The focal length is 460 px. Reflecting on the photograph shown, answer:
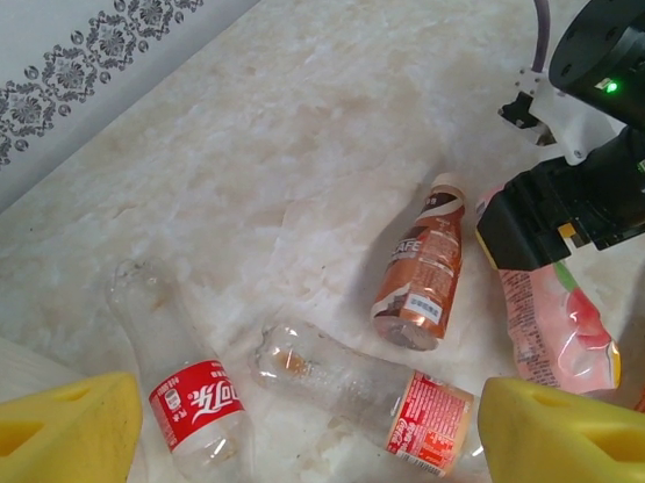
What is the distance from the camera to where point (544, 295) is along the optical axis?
33.3cm

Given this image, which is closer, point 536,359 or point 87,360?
point 536,359

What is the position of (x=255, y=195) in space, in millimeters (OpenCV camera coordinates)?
(-70, -48, 475)

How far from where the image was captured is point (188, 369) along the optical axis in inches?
13.52

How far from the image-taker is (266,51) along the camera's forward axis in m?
0.56

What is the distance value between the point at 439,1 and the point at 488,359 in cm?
44.2

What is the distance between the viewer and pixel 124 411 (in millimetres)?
87

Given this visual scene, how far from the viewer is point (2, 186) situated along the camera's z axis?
1.613ft

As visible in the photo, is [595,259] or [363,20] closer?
[595,259]

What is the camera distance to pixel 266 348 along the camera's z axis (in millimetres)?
393

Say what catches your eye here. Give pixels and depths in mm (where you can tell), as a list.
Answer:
- clear bottle (349, 384)
- red-labelled bottle (192, 408): 328 mm

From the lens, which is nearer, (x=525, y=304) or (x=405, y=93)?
(x=525, y=304)

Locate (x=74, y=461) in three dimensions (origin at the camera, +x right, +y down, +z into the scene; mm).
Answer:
(-38, 34, 69)

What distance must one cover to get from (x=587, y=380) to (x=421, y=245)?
5.73 inches

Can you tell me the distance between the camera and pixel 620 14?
0.21m

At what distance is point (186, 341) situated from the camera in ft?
1.32

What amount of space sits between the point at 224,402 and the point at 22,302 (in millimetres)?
260

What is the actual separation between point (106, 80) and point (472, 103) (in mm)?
418
